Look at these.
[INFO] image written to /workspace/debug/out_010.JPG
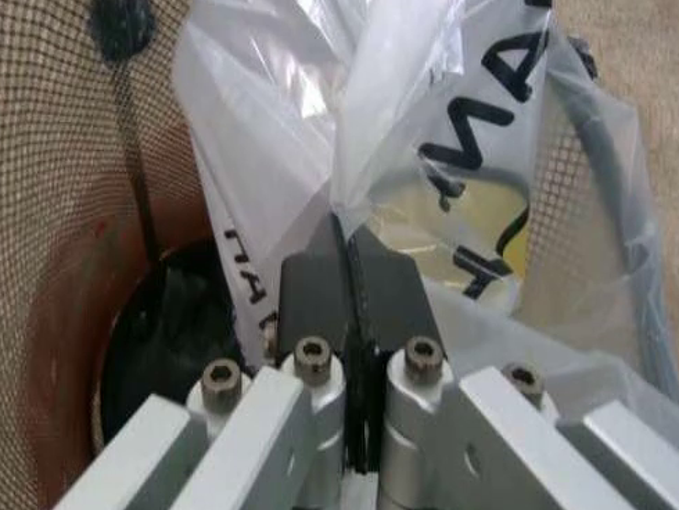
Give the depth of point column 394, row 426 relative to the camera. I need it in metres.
0.093 meters
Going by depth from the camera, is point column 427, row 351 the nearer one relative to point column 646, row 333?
yes
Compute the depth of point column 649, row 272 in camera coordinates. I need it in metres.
0.513 meters
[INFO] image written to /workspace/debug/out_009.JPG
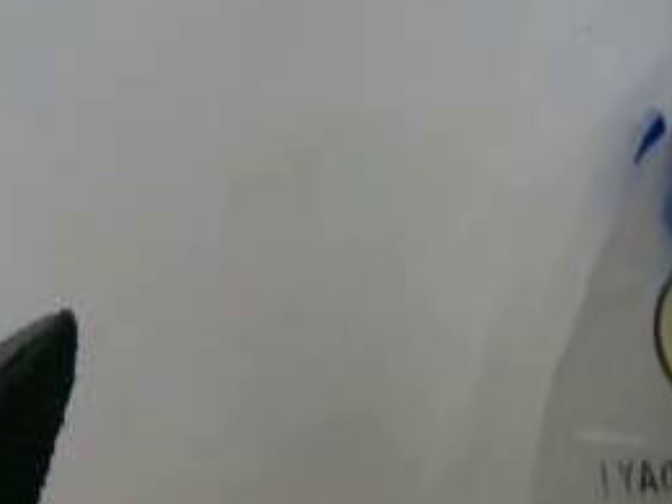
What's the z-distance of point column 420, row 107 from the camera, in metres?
0.487 meters
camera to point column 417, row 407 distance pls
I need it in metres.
0.509 meters
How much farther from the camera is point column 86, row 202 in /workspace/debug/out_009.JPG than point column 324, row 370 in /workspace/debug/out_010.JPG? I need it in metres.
0.378 meters
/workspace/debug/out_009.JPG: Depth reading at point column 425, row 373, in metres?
0.507 meters
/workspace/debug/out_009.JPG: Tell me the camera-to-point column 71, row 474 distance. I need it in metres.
0.482 meters
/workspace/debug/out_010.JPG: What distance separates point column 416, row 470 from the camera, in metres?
0.093 meters
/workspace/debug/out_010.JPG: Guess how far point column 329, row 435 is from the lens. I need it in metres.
0.090 meters
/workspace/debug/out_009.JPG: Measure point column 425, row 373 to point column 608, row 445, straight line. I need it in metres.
0.129 meters
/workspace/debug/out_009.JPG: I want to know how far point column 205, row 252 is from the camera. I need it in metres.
0.479 meters
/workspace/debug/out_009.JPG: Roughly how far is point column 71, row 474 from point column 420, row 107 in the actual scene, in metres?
0.258 meters
